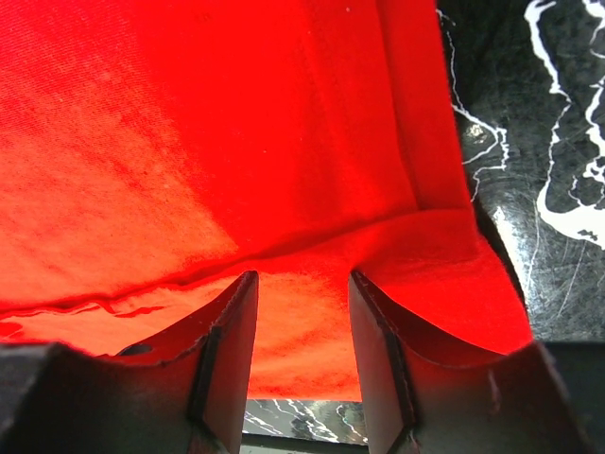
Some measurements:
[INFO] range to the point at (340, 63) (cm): 9.0
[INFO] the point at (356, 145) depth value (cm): 10.5
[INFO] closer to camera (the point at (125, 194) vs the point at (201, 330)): point at (201, 330)
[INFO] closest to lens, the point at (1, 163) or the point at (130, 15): point at (130, 15)
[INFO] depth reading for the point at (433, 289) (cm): 14.0
